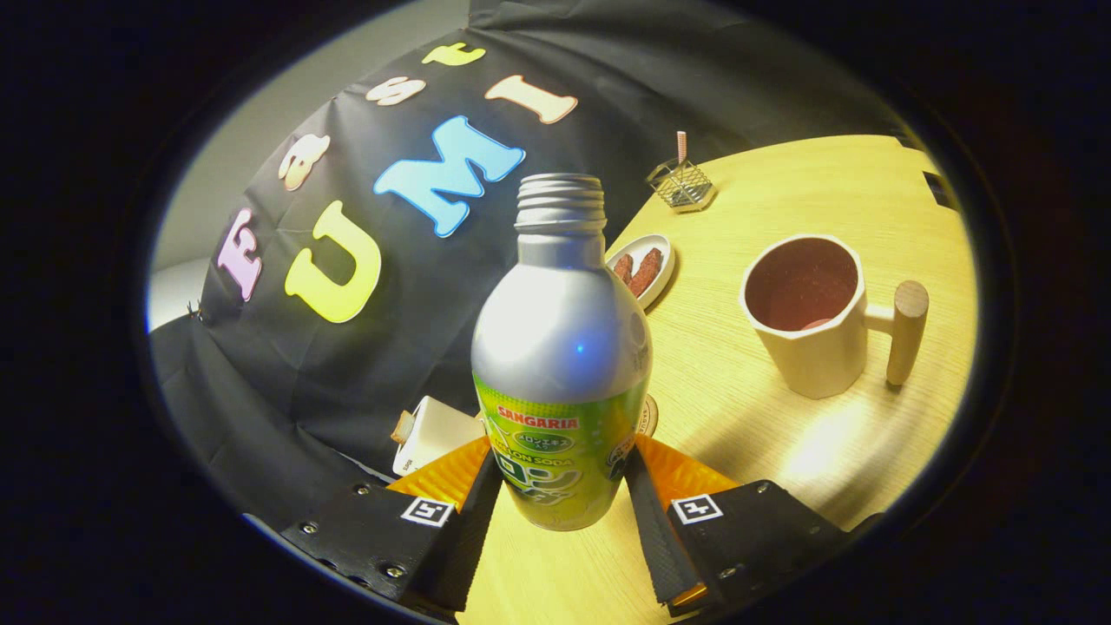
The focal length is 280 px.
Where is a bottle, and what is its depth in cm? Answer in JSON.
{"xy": [561, 345], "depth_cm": 7.5}
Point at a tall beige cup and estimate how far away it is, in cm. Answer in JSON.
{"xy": [804, 300], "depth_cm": 16.2}
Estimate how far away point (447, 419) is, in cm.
43.4
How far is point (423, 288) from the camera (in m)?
0.61
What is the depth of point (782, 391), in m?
0.18
